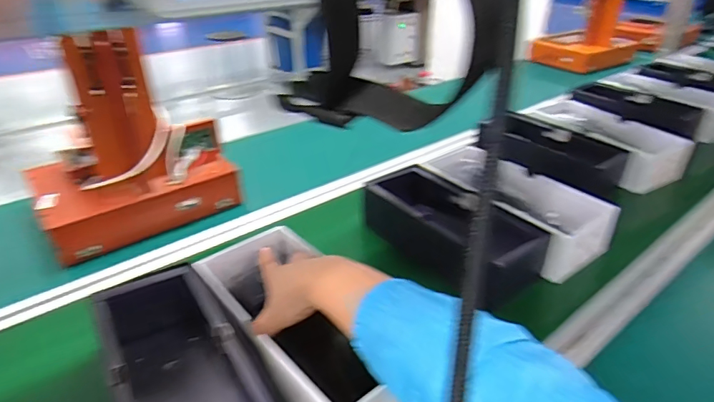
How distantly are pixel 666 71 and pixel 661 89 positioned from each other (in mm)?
137

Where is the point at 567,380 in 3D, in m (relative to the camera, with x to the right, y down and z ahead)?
(0.120, 0.102, 0.263)

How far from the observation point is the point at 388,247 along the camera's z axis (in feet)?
2.281

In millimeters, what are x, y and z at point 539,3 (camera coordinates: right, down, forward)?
(959, -1038, 2434)

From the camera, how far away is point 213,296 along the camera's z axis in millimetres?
487

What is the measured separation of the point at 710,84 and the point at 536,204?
828 mm

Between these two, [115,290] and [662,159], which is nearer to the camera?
[115,290]

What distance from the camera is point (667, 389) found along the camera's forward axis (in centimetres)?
74.4

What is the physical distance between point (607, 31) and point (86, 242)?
149.3 cm

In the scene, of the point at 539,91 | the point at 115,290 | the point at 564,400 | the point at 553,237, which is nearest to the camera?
the point at 564,400

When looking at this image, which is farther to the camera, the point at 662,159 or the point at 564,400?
the point at 662,159

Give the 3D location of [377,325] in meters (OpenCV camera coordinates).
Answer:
(0.015, 0.091, 0.337)

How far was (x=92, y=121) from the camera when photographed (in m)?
0.637

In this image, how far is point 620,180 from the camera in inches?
32.71

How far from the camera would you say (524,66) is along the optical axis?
4.564ft

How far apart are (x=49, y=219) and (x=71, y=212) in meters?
0.026

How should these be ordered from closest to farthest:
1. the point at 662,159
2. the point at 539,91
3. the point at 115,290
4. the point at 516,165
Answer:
1. the point at 115,290
2. the point at 516,165
3. the point at 662,159
4. the point at 539,91

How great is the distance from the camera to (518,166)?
2.386ft

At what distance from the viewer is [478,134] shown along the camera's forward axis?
2.937 feet

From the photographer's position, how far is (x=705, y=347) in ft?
2.237

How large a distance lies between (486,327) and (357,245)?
44.6 cm

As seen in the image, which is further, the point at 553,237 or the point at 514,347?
the point at 553,237

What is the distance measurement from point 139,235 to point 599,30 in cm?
142.0
